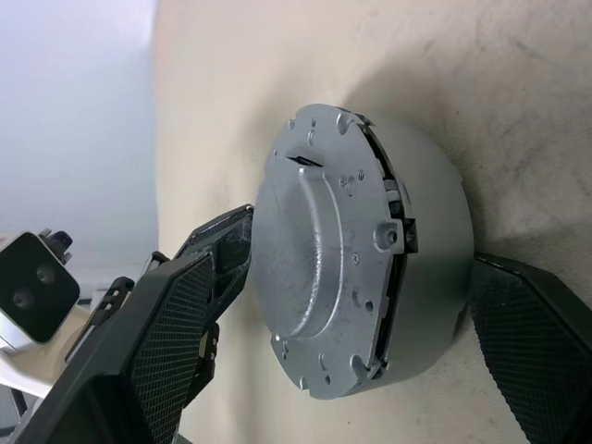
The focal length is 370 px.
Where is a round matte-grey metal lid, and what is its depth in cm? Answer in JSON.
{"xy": [319, 244], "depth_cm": 9.1}
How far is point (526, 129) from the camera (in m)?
0.090
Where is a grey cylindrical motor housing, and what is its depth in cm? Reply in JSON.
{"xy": [421, 232], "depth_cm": 7.8}
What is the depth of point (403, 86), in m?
0.126
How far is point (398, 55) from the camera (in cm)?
12.7
